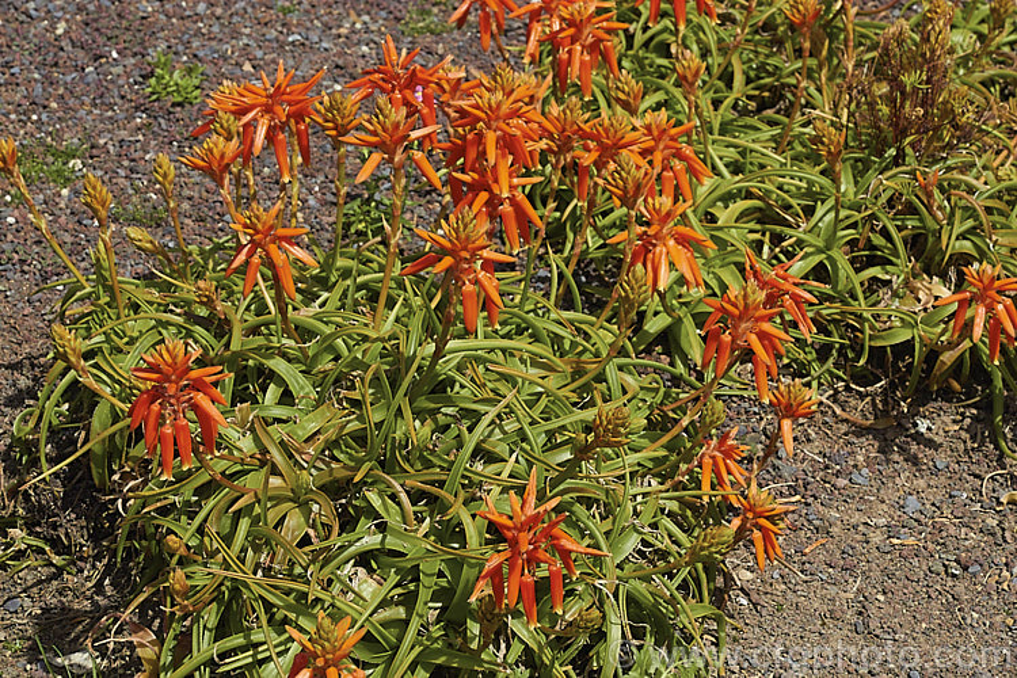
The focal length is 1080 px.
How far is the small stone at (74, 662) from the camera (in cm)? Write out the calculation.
Opposite edges: (51, 664), (92, 656)
Actual size ≈ 11.7 cm
Size in the image = √((92 − 51)² + (664 − 656)²) = 42 px
Depth = focal length × actual size / size in the image = 1080 × 11.7 / 42 = 300.9 cm
